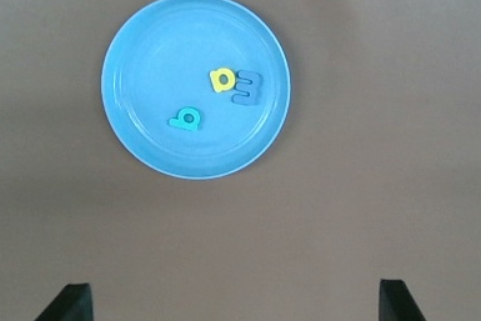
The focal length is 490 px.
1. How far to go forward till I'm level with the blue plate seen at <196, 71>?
37.1 cm forward.
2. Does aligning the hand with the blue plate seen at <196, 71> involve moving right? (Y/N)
N.
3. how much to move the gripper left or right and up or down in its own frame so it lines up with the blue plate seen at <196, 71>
6.9 cm left, 6.9 cm up.
